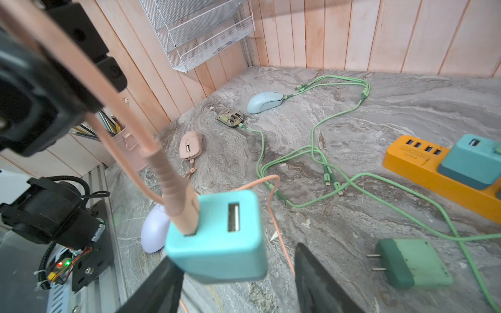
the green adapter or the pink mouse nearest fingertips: green adapter
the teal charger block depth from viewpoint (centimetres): 7.0
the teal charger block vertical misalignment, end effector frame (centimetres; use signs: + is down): -2.9
